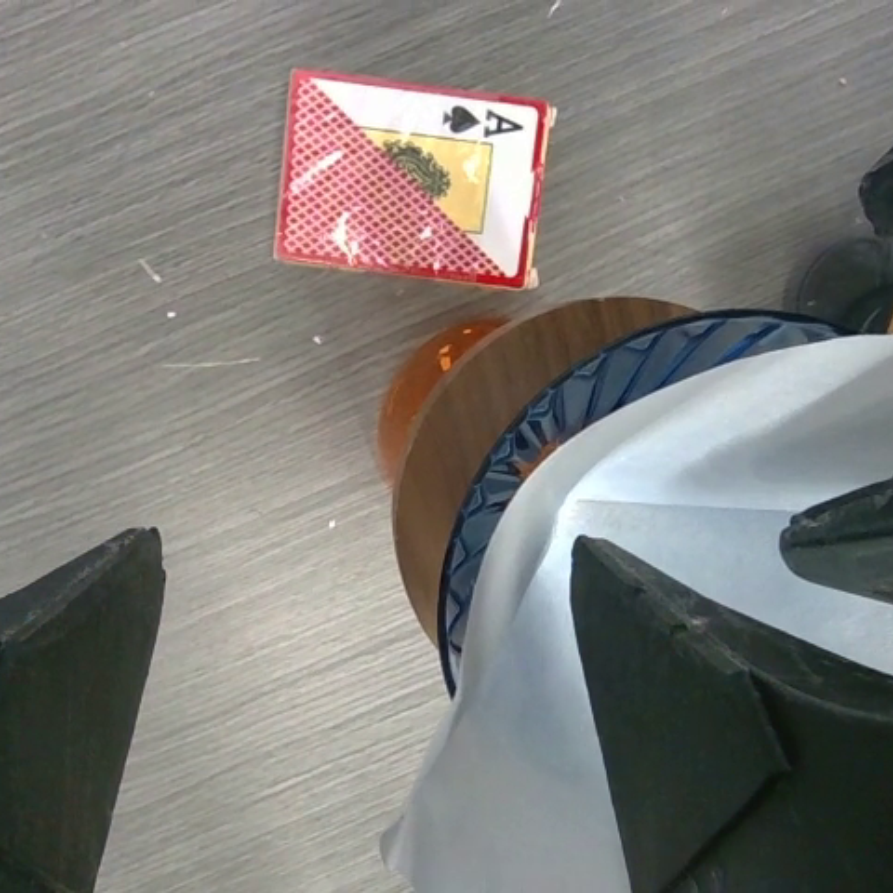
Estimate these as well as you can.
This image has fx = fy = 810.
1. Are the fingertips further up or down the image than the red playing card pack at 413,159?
down
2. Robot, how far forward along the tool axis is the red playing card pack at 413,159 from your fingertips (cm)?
around 17.7 cm
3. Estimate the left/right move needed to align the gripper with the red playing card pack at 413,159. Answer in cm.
right by 1.5 cm
